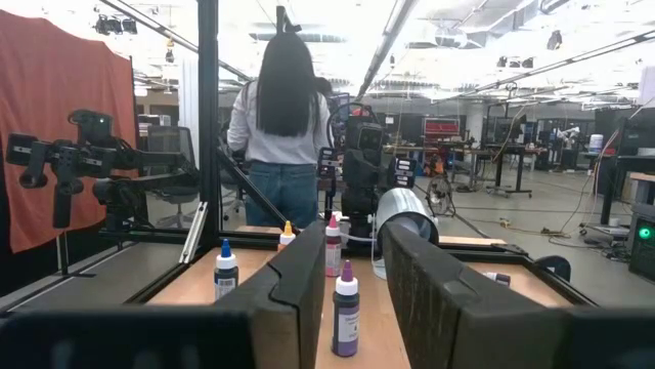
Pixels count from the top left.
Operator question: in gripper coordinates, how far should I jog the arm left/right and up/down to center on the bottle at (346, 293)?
right by 1.2 centimetres / down by 21.4 centimetres
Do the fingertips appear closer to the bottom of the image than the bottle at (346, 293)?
no
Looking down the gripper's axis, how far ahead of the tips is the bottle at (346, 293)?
24.2 centimetres
